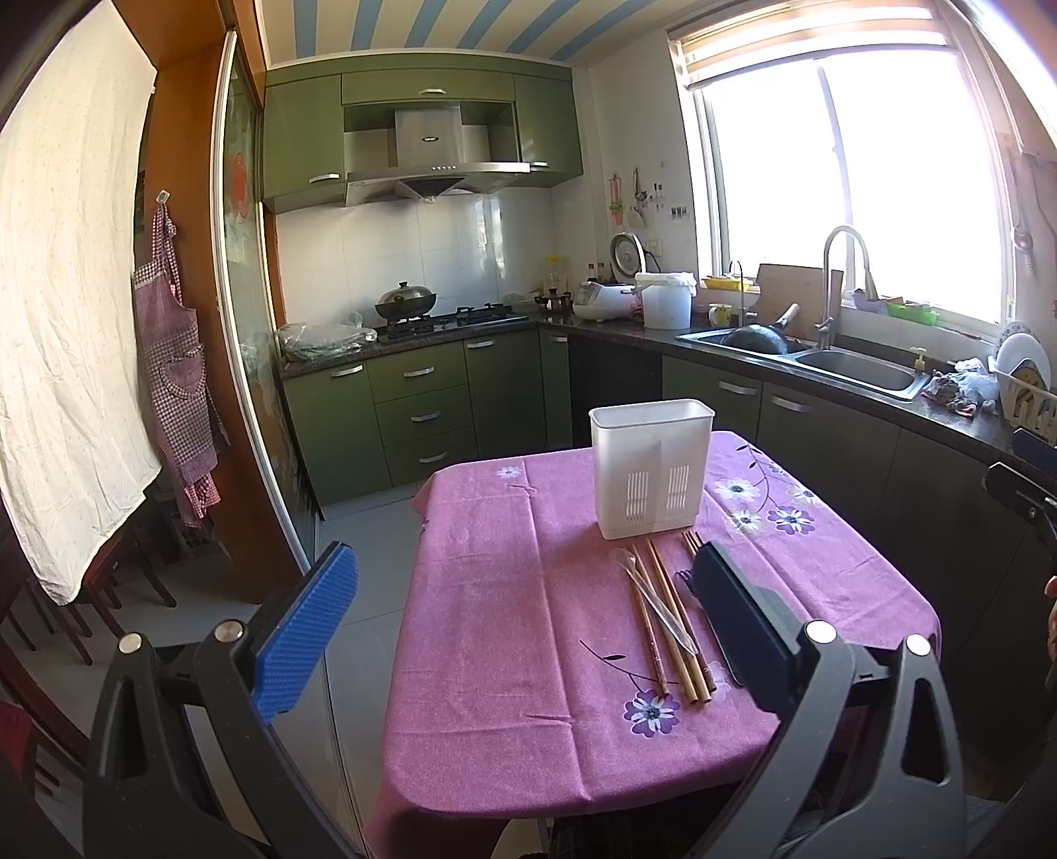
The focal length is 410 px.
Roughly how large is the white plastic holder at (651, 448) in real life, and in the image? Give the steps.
True size ~ 16.5 cm
Edges: (651, 402), (659, 530)
Size in pixels = sqrt((659 - 651)**2 + (530 - 402)**2) = 128 px
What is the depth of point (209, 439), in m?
1.012
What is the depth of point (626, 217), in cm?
194.9
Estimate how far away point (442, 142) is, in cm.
172.9
